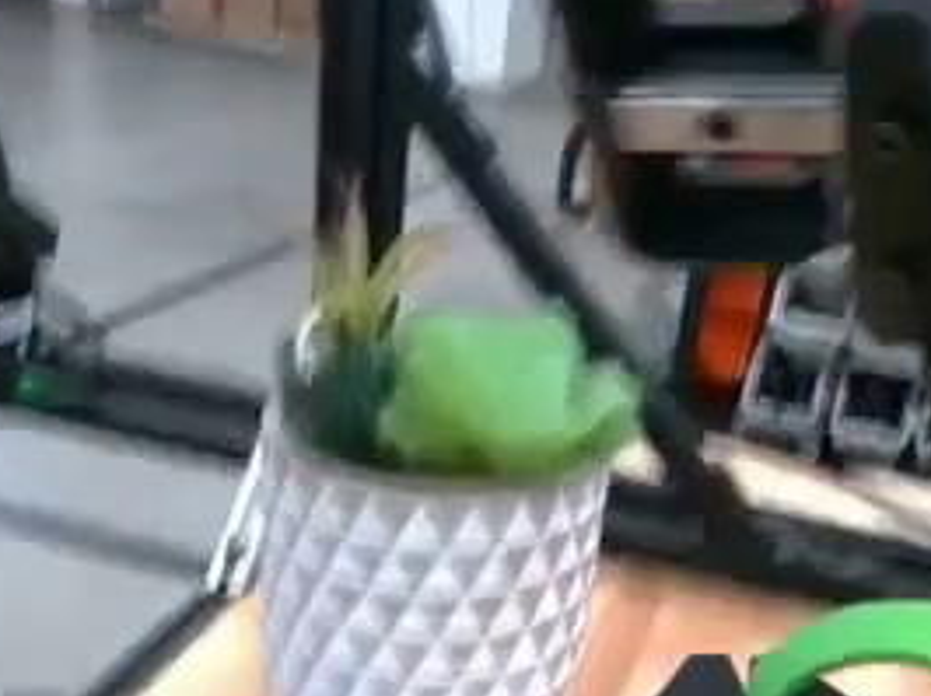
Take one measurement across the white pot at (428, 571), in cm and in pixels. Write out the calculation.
Actual size ≈ 12.0 cm
Opposite edges: (263, 585), (582, 648)
Apparent size = √((582 - 263)² + (648 - 585)²) = 325 px
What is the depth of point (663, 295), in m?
2.917
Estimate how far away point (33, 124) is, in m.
4.431
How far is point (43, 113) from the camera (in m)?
4.622
